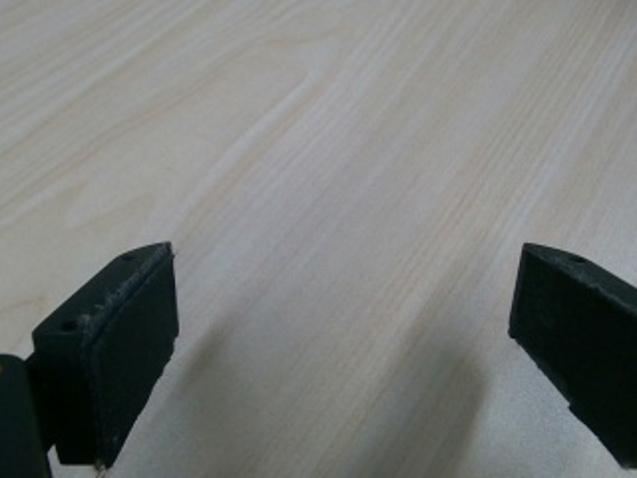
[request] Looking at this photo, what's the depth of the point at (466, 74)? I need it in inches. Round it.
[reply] 6
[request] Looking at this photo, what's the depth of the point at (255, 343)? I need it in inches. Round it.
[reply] 4
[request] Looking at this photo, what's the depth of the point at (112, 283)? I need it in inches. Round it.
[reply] 3
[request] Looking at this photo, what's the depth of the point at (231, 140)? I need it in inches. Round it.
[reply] 6
